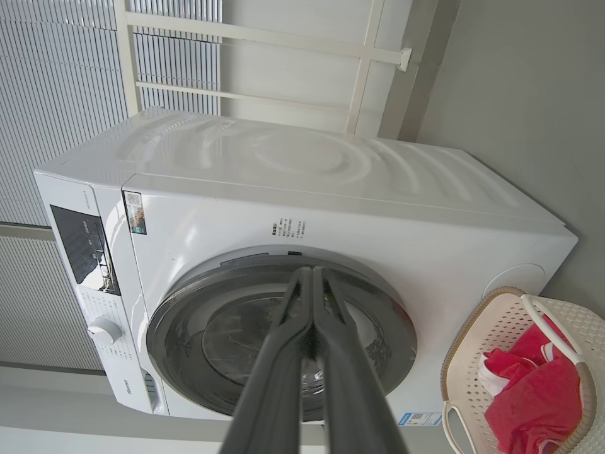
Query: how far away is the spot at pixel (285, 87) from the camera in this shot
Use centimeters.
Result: I'd say 116.5 cm.
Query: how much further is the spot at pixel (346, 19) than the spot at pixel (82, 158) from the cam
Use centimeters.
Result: It's 60.8 cm farther away.
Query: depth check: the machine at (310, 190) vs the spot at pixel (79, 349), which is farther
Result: The spot at pixel (79, 349).
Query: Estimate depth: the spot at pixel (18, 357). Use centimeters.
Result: Somewhere near 194.0 cm.
